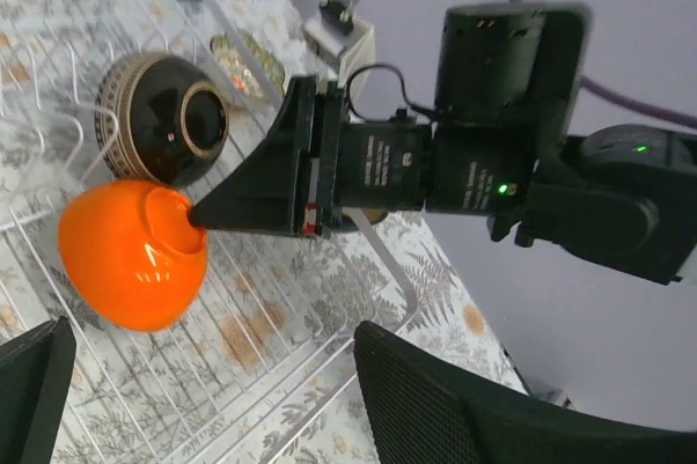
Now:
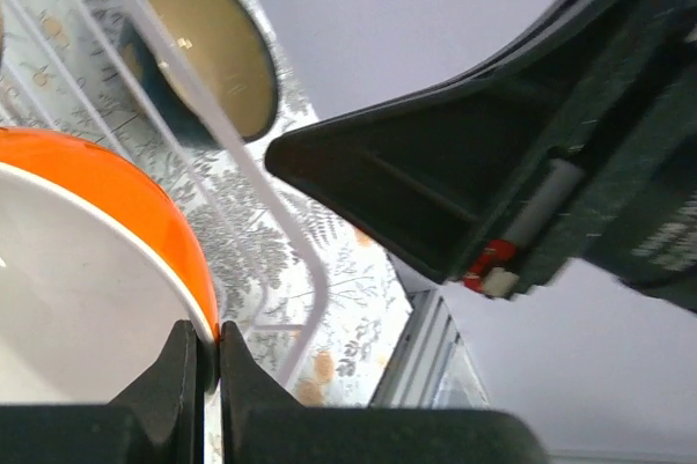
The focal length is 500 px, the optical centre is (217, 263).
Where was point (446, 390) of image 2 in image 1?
out of view
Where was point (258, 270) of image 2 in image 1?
hidden
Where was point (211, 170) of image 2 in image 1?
[341, 253]
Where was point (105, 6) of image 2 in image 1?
hidden
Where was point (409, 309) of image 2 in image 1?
hidden
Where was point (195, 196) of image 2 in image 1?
[328, 267]
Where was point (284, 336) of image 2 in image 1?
hidden
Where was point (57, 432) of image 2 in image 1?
on the gripper
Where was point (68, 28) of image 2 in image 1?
hidden
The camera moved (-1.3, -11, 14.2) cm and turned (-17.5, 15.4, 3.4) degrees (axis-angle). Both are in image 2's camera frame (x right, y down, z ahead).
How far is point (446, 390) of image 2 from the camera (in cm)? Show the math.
In image 1: out of view, so can't triangulate
Depth by eye ≈ 60.3 cm
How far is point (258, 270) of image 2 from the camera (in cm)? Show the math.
In image 1: hidden, so can't triangulate
Depth by eye ≈ 41.0 cm
